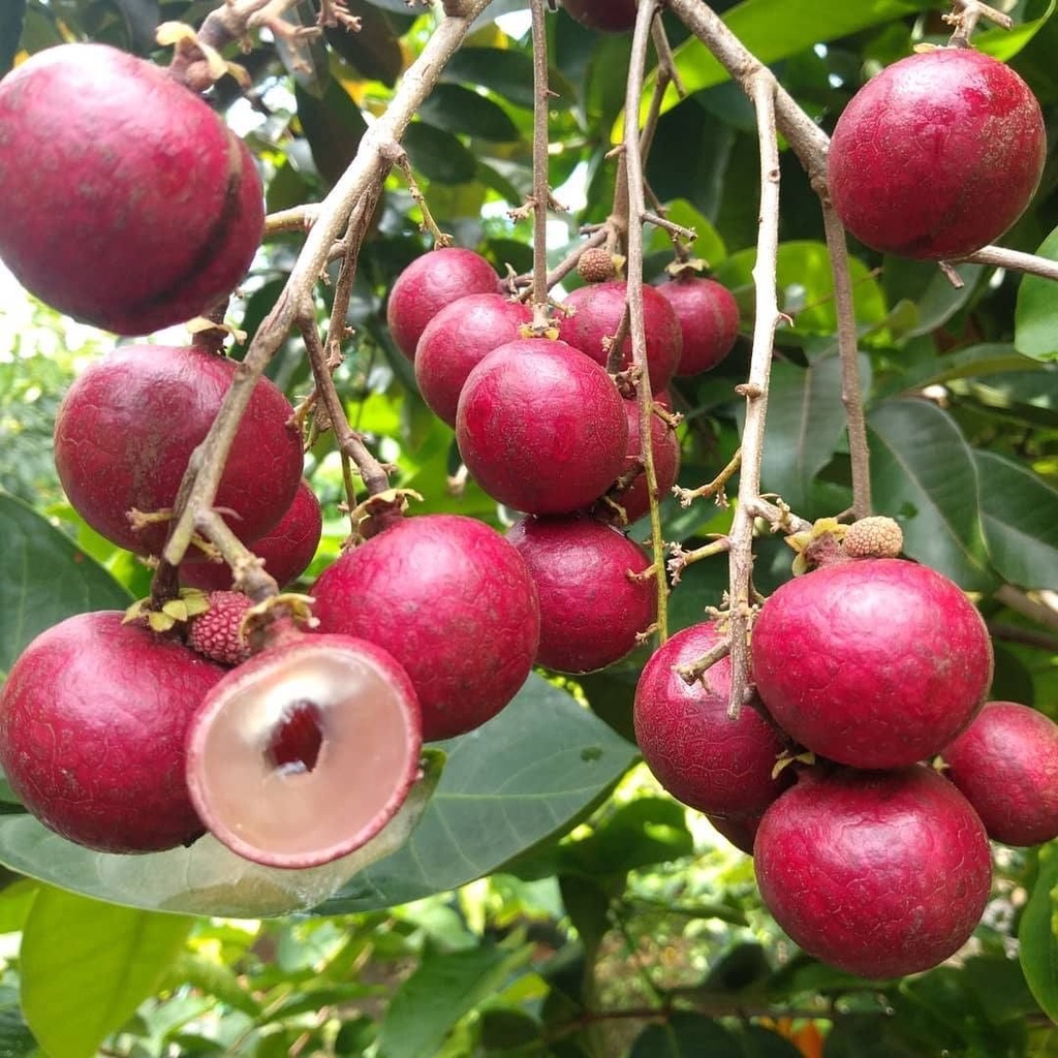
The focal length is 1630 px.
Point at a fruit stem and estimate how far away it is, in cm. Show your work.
Location: (754, 391)
Edge pixels: (734, 718), (770, 79)
Size in the image = √((770 - 734)² + (718 - 79)²) = 640 px
Physical size ≈ 7.6 cm
Depth = focal length · physical size / size in the image = 1630 · 7.6 / 640 = 19.4 cm
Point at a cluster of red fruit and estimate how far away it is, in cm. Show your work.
Location: (558, 429)
Edge pixels: (481, 257), (621, 657)
Size in the image = √((621 - 481)² + (657 - 257)²) = 424 px
Physical size ≈ 5.7 cm
Depth = focal length · physical size / size in the image = 1630 · 5.7 / 424 = 21.9 cm
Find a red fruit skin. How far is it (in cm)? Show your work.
Location: (161, 437)
Edge pixels: (55, 429), (301, 458)
Size in the image = √((301 - 55)² + (458 - 429)²) = 248 px
Physical size ≈ 2.8 cm
Depth = focal length · physical size / size in the image = 1630 · 2.8 / 248 = 18.4 cm
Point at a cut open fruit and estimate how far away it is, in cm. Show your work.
Location: (306, 750)
Edge pixels: (213, 833), (401, 667)
Size in the image = √((401 - 213)² + (833 - 667)²) = 251 px
Physical size ≈ 2.4 cm
Depth = focal length · physical size / size in the image = 1630 · 2.4 / 251 = 15.6 cm
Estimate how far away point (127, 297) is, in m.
0.165
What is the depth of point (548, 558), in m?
0.220
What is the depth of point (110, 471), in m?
0.184
